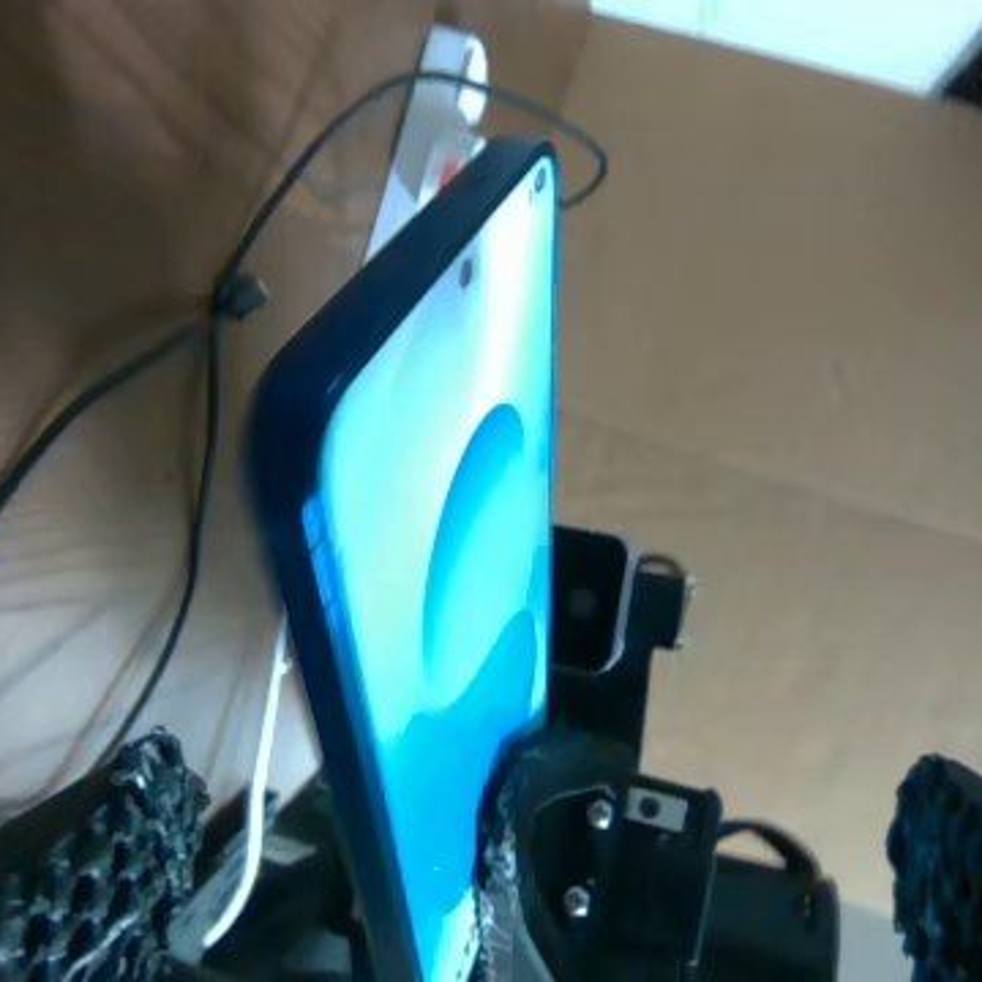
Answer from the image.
Are my fingertips within 3in of the phone?

Yes.

